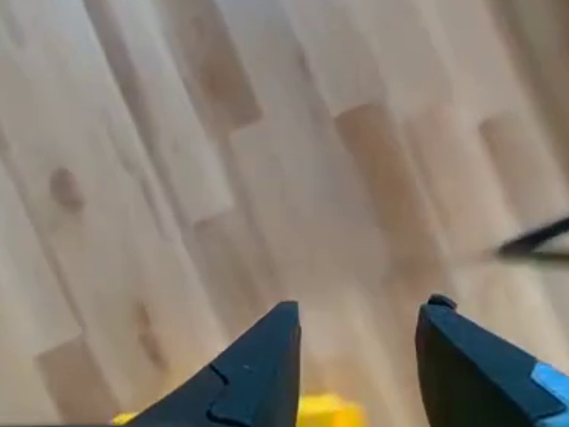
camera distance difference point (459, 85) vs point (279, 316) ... 26.6 cm
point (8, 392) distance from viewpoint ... 36.7 cm
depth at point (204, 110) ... 36.8 cm
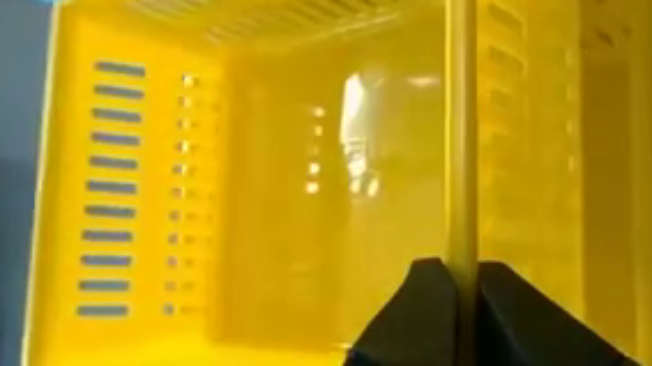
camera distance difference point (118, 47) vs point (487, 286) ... 13.0 cm
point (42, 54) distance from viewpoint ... 255.0 cm
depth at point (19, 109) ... 260.5 cm
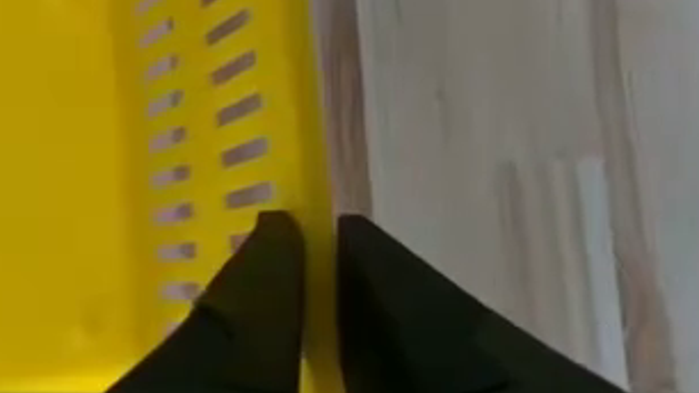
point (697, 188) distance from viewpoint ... 28.3 cm
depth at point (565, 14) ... 29.1 cm
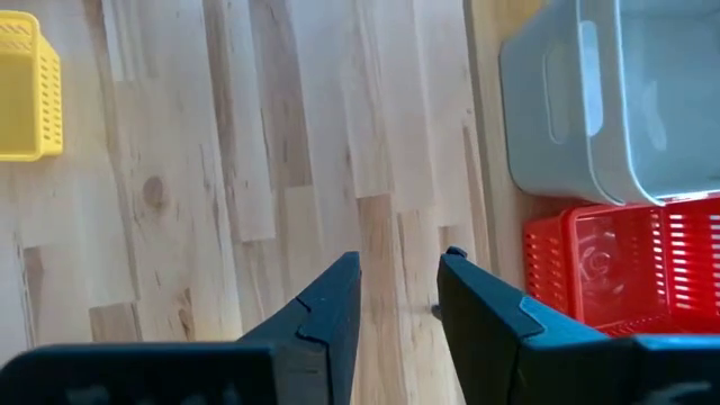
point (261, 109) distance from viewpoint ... 37.5 cm
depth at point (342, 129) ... 39.5 cm
